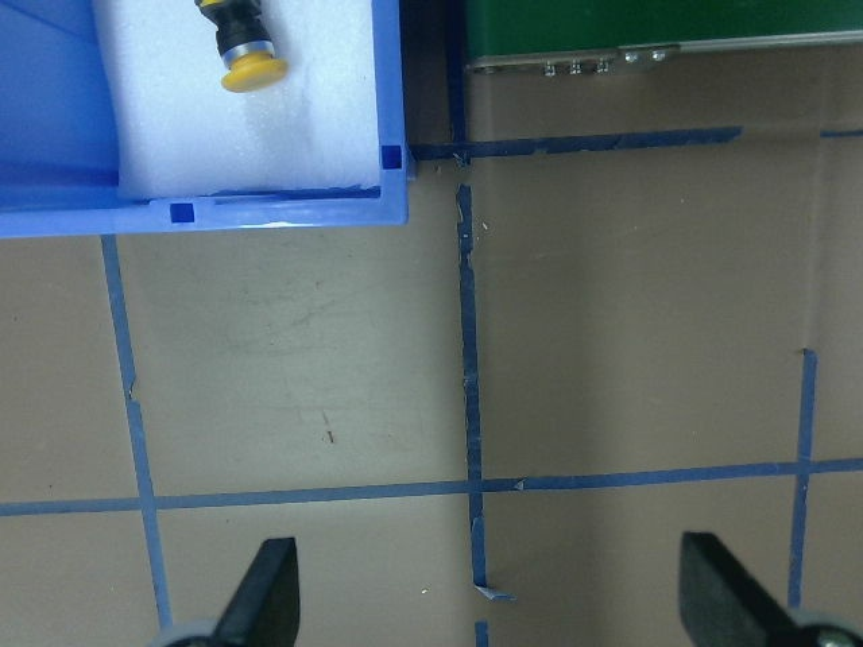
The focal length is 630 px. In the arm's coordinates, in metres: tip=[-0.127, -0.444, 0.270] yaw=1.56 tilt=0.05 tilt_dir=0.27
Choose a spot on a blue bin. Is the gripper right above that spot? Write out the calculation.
Blue bin: at (58, 131)
Spot straight below the gripper: (450, 343)
Offset right in the image ≈ -0.209 m
Offset up in the image ≈ 0.135 m
Image right, in the arm's axes = (cos(yaw), sin(yaw)) = (cos(1.56), sin(1.56)) = (0.011, 1.000)
Image up, in the arm's axes = (-sin(yaw), cos(yaw)) = (-1.000, 0.011)
Move = offset right × image right + offset up × image up = -0.209 × (0.011, 1.000) + 0.135 × (-1.000, 0.011) = (-0.137, -0.208) m
Target = tip + move = (-0.127, -0.444) + (-0.137, -0.208) = (-0.264, -0.652) m
Distance to move = √((-0.137)² + (-0.208)²) = 0.249 m
Lined up (within 0.02 m)? 0.249 ≥ 0.02, so no
